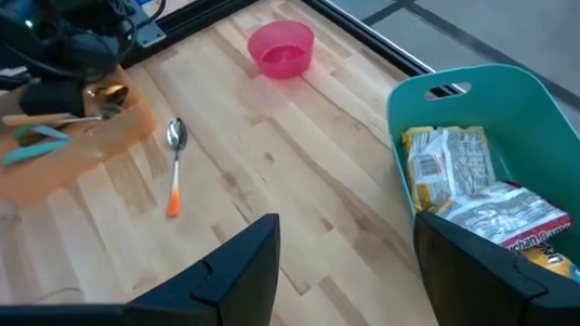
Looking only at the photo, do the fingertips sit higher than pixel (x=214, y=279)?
Yes.
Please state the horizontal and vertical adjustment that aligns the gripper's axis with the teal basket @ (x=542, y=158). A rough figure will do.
The in-plane displacement from the gripper axis to the teal basket @ (x=542, y=158) amounts to 10 inches to the right and 3 inches down.
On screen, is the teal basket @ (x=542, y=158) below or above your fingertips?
The teal basket @ (x=542, y=158) appears above the fingertips in the picture.
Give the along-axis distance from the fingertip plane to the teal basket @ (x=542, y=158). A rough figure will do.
The along-axis distance from the fingertips to the teal basket works out to 12 inches.
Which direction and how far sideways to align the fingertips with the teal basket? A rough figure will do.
The TCP must translate sideways to align with the teal basket, by 10 inches to the right.
